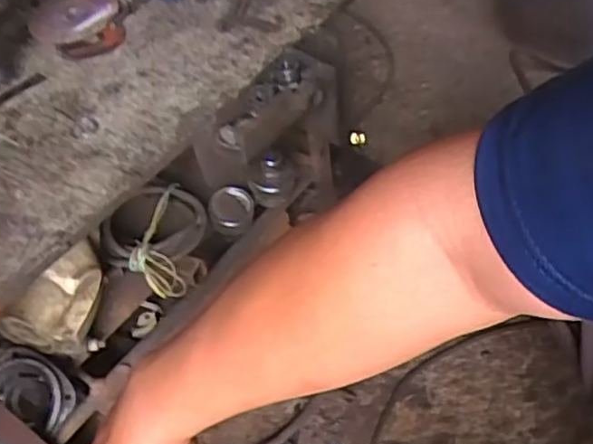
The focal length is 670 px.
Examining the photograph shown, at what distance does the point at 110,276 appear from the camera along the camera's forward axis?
0.728 meters

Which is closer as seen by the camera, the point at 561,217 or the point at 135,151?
the point at 561,217

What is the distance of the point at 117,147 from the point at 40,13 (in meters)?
0.225

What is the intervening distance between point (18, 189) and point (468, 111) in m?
0.636

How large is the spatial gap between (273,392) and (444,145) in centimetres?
17.1

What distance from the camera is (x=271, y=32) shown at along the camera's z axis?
0.649 metres

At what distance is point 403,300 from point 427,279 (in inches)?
0.66

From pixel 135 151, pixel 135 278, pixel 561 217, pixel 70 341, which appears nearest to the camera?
pixel 561 217

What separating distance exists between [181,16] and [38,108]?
16.6cm

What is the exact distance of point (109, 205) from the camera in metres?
0.541

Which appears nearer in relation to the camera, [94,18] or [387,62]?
[94,18]

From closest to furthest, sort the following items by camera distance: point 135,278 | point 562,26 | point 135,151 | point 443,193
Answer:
point 443,193
point 135,151
point 135,278
point 562,26

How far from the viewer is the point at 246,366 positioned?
0.370 metres

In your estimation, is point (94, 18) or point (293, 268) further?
point (94, 18)

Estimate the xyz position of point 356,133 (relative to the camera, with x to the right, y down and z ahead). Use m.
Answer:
(0.084, -0.124, 0.945)

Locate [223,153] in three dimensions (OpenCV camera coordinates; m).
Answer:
(-0.064, -0.061, 0.604)

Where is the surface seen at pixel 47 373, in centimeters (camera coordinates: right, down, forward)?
(-23.4, 14.4, 65.4)

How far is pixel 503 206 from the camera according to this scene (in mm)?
259

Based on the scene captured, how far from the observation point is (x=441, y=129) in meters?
0.943

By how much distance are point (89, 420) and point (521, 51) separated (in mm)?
755

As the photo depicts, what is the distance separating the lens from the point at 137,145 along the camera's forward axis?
570 millimetres

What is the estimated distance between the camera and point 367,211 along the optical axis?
12.25 inches

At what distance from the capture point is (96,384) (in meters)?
0.679
